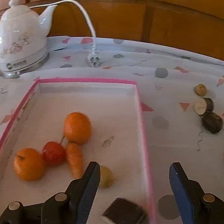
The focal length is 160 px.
depth reading for the teapot @ (x=19, y=43) (inches): 12.3
the red fruit @ (x=53, y=153) or the white plug @ (x=94, y=61) farther away: white plug
viewer distance to the small yellowish fruit @ (x=107, y=178) (inches): 6.3
